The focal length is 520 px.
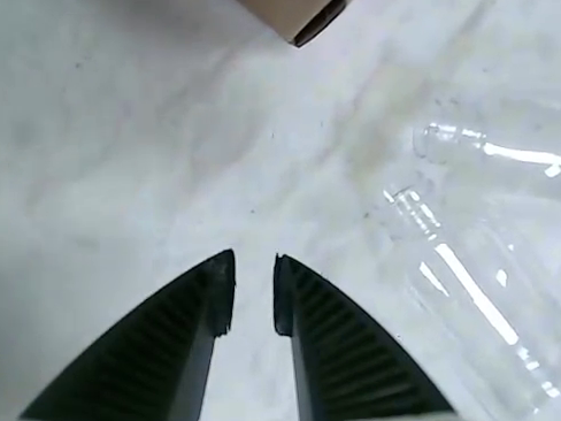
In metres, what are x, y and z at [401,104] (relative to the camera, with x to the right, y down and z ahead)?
(0.042, -0.037, 0.182)

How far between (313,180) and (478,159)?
61 mm

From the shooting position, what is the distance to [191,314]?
0.360 ft

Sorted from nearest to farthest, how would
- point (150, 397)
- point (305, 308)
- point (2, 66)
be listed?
1. point (150, 397)
2. point (305, 308)
3. point (2, 66)

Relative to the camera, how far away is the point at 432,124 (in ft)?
0.608

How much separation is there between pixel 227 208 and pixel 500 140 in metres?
0.101

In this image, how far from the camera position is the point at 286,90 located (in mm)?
174

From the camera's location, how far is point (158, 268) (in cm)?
17.2

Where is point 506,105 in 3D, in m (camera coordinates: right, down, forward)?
(0.080, -0.037, 0.190)

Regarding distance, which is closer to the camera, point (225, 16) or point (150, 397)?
point (150, 397)

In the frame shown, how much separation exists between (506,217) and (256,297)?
9.5cm

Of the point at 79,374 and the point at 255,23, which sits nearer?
the point at 79,374

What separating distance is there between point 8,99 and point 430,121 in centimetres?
13.9

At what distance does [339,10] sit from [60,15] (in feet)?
0.298

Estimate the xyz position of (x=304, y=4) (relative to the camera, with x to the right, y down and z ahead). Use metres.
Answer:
(0.006, -0.051, 0.129)

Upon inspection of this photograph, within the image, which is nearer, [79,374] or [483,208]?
[79,374]

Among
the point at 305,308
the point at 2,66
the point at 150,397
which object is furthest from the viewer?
the point at 2,66

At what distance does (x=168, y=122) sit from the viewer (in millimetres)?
168

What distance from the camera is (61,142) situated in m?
0.162

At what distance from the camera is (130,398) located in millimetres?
84

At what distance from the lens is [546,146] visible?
7.64 inches

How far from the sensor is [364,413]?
85 millimetres

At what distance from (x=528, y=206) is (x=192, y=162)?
122 millimetres
